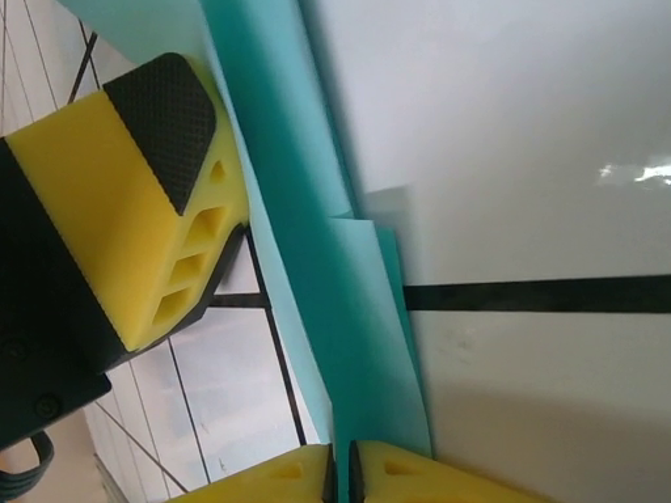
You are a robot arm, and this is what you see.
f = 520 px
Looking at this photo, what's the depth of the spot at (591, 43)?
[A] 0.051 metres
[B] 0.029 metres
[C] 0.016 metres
A

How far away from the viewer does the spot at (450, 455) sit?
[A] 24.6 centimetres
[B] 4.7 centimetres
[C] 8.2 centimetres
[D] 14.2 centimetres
C

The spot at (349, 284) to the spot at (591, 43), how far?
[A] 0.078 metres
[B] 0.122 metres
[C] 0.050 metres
C

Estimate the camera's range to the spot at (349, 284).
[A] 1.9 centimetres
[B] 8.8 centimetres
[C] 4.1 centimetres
B

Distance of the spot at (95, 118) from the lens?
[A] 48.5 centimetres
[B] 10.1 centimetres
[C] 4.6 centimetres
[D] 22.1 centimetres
B

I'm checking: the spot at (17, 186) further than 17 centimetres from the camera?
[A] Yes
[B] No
B

